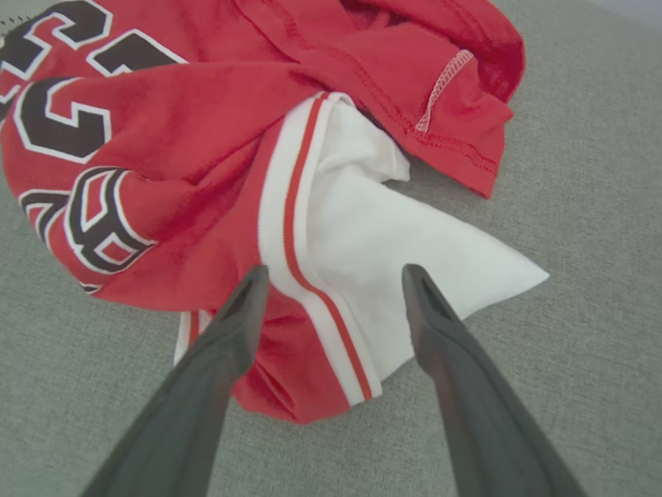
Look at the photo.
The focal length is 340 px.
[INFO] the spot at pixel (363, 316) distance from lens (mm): 139
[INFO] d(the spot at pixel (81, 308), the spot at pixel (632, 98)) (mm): 334
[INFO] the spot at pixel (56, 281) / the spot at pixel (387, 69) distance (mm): 183
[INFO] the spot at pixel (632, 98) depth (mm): 203
